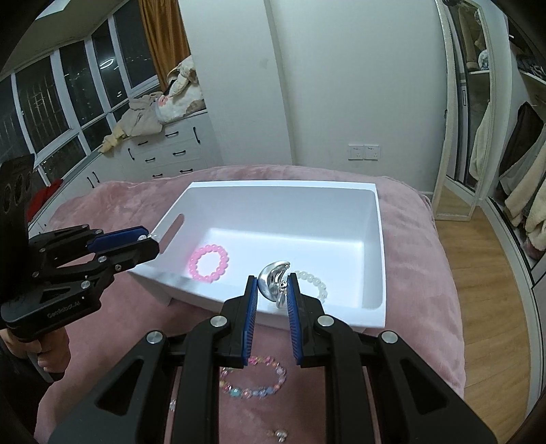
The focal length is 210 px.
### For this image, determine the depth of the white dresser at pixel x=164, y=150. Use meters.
1.485

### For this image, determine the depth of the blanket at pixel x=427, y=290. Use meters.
0.206

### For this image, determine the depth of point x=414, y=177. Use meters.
1.034

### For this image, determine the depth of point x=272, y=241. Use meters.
0.343

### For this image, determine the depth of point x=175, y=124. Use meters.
1.297

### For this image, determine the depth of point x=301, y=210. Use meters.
0.297

